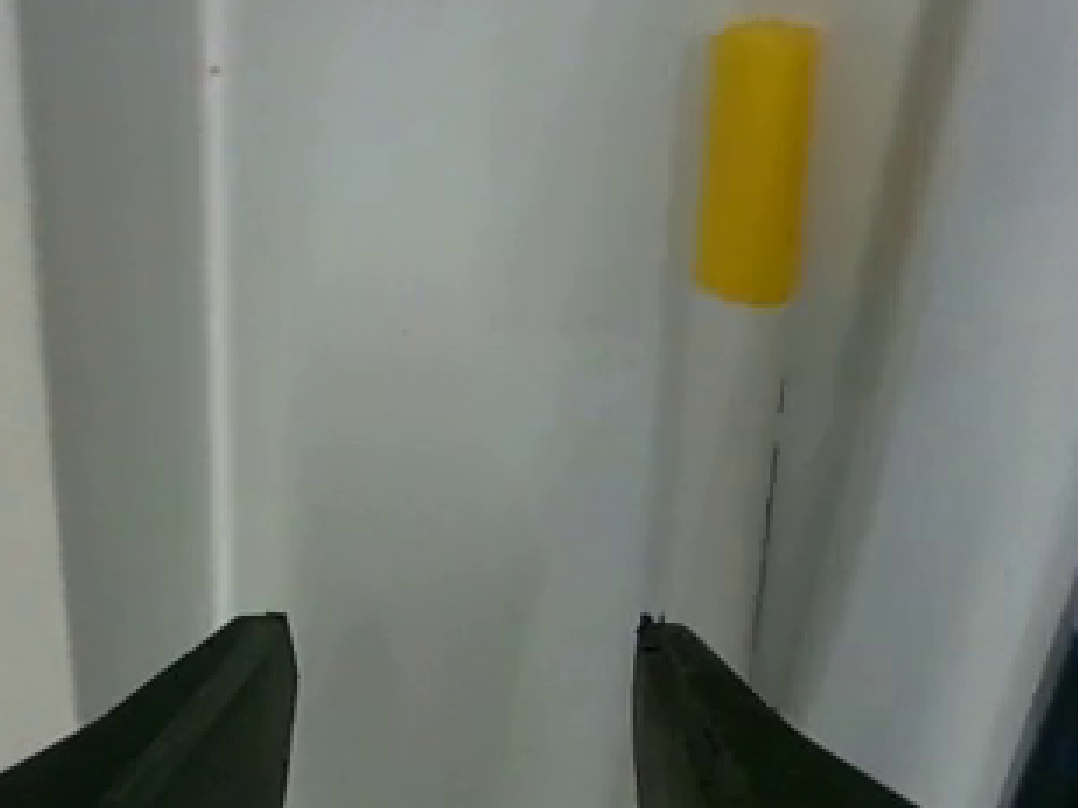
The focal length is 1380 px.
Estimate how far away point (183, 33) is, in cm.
16.7
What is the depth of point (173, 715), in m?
0.112
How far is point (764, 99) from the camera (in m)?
0.152
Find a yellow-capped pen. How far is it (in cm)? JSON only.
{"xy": [754, 162], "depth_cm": 15.6}
